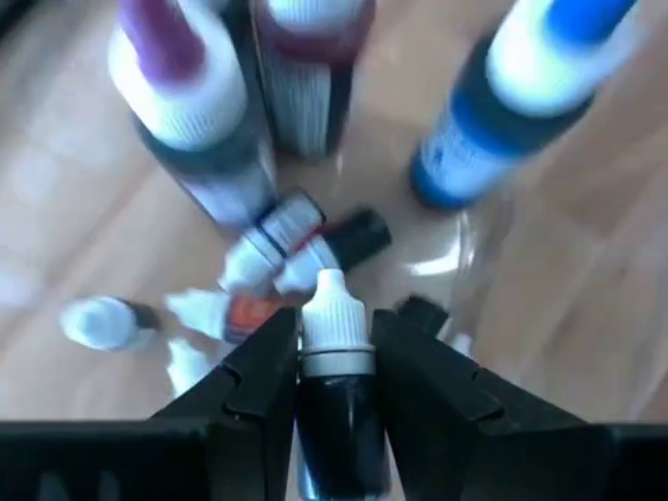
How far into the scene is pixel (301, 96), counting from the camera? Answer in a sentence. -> Relative to the camera, pixel (301, 96) sits at a depth of 14.1 centimetres.
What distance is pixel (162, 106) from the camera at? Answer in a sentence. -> Pixel (162, 106) lies at roughly 10.1 centimetres from the camera.
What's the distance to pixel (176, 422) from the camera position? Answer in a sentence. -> From where the picture was taken, pixel (176, 422) is about 3.5 centimetres away.
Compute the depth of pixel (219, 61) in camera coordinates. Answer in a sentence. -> Pixel (219, 61) sits 9.8 centimetres from the camera.
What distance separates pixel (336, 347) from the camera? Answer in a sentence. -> Pixel (336, 347) appears at a camera distance of 9.0 centimetres.
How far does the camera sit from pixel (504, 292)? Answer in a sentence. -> Seen from the camera, pixel (504, 292) lies at a depth of 19.5 centimetres.
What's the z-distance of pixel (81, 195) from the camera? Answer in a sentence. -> The image puts pixel (81, 195) at a depth of 19.9 centimetres.
